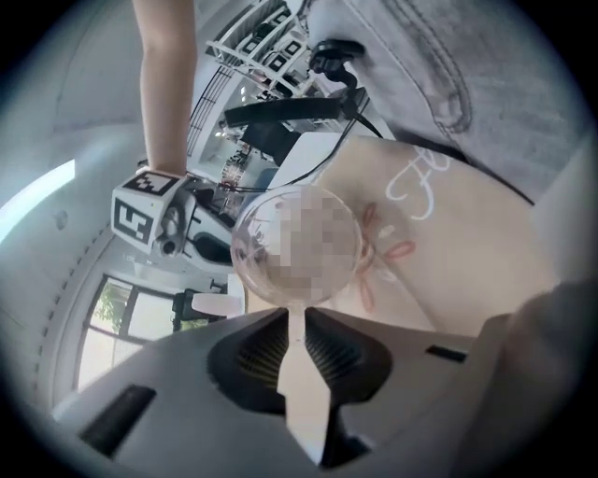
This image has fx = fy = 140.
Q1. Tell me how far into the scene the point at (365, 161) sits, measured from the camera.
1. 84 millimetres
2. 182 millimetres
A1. 2. 182 millimetres

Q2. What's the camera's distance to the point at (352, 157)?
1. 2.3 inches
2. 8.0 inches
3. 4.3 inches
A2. 2. 8.0 inches

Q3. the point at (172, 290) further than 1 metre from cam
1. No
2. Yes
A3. 2. Yes

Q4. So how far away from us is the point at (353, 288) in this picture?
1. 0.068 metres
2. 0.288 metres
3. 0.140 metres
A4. 3. 0.140 metres

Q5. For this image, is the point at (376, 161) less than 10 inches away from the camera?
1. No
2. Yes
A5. 2. Yes

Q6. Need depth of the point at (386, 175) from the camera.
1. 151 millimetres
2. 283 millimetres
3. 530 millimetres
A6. 1. 151 millimetres

